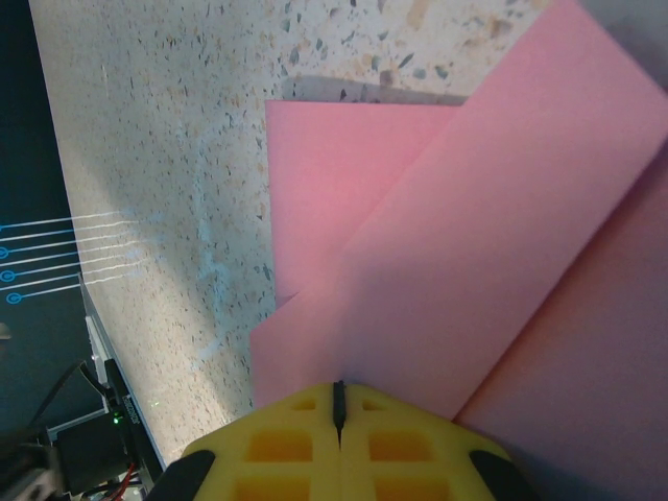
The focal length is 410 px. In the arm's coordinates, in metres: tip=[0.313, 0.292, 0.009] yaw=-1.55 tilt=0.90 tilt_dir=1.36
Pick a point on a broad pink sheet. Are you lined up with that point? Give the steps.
Broad pink sheet: at (428, 294)
Where the gripper would land if lowered vertically: (354, 399)
Gap right in the picture ≈ 0.021 m
Gap up in the picture ≈ 0.033 m
Picture right, in the arm's axes = (cos(yaw), sin(yaw)) = (cos(-1.55), sin(-1.55)) = (0.021, -1.000)
Picture up, in the arm's axes = (-sin(yaw), cos(yaw)) = (1.000, 0.021)
Move = gap right × picture right + gap up × picture up = 0.021 × (0.021, -1.000) + 0.033 × (1.000, 0.021) = (0.033, -0.020) m
Goal = tip + move = (0.313, 0.292) + (0.033, -0.020) = (0.346, 0.272) m
Distance to move = √(0.033² + (-0.020)²) = 0.039 m
Lined up (within 0.02 m)? 0.039 ≥ 0.02, so no
